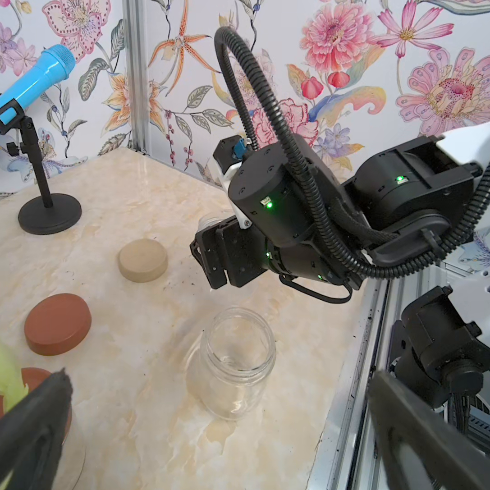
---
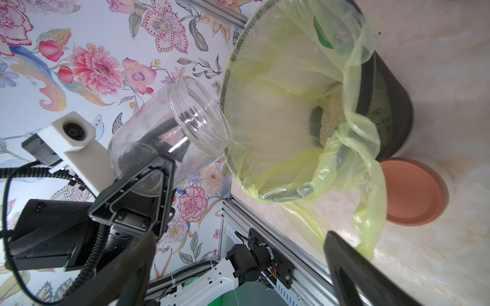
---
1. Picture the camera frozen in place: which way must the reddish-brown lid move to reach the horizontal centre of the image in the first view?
Right
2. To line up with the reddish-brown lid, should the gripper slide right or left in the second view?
Right
